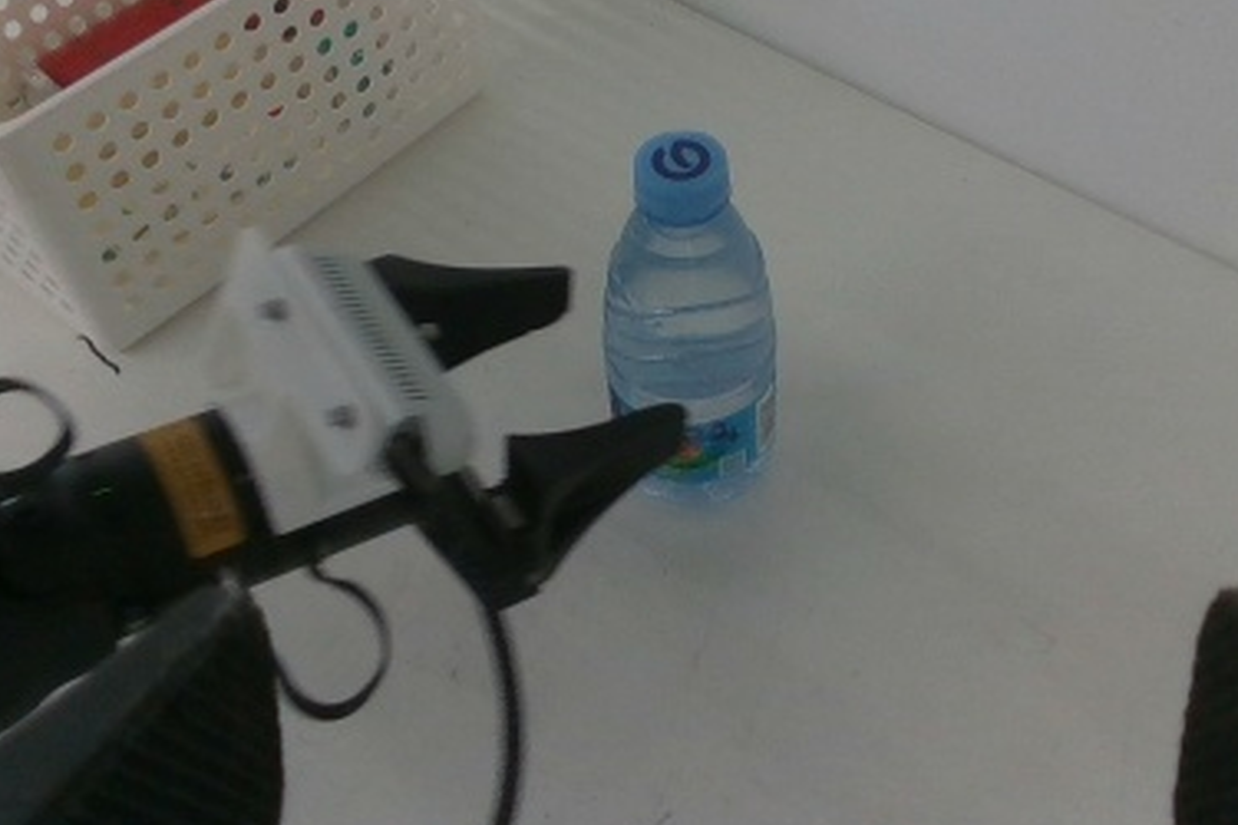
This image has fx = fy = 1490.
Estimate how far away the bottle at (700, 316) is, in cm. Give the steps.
Real span ≈ 5.7 cm
Edge pixels: (605, 316), (770, 316)
Apparent span = 770 − 605 = 165 px
Depth = focal length × real span / apparent span = 1490 × 5.7 / 165 = 51.5 cm
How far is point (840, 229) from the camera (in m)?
0.70
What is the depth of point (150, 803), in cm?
9.3
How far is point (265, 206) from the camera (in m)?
0.67
